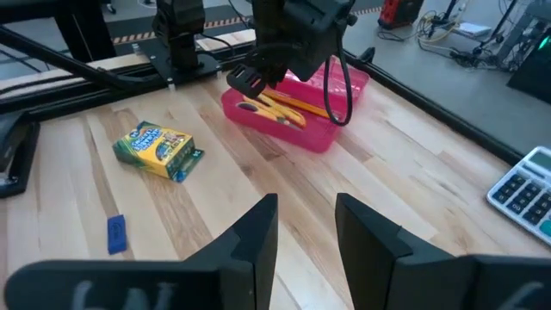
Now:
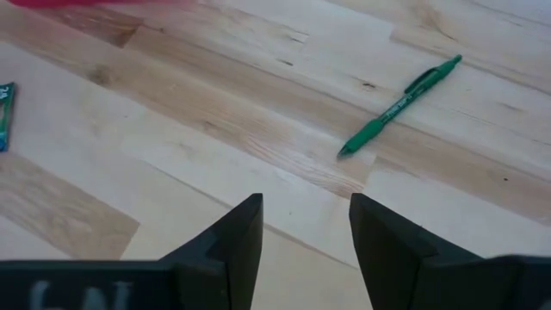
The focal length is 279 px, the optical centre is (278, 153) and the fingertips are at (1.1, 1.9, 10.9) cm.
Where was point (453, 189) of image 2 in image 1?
out of view
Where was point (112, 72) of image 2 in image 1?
[255, 171]
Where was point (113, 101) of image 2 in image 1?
[247, 186]
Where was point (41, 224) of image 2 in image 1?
[175, 231]
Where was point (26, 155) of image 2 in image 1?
[188, 191]
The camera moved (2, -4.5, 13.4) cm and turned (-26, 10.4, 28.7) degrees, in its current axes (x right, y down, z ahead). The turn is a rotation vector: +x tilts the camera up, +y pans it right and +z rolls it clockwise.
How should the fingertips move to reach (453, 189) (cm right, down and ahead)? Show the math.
Same point in image 1: out of view, so can't triangulate
Depth ~ 21.6 cm
Right of the camera ~ 13.7 cm
Down from the camera ~ 2.8 cm
Offset = (right, down, depth) - fingertips = (13.7, 2.8, 21.6) - (1.1, 1.9, 10.9) = (12.6, 0.9, 10.7) cm
Between the fingers? no
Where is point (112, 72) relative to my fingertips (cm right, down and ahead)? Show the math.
Same point in image 1: (255, 171)
Lens distortion: small
With the camera's turn undone = (255, 171) rotated by (26, -10.4, -28.7) degrees = (180, 66)
Parallax in x = 180 - 112 = 68 px
Pixels from centre = 180 - 278 = -98 px
Depth = (focal length * move right - pixels from centre * move ahead) / parallax = (279 * 2 - (-98) * 13.4) / 68 = (558 - (-1313.2)) / 68 = 1871.2 / 68 = 27.5 cm
Right of the camera ~ -16.6 cm
Down from the camera ~ -8.1 cm
Offset = (right, down, depth) - fingertips = (-16.6, -8.1, 27.5) - (1.1, 1.9, 10.9) = (-17.7, -10.0, 16.6) cm
Between the fingers? no
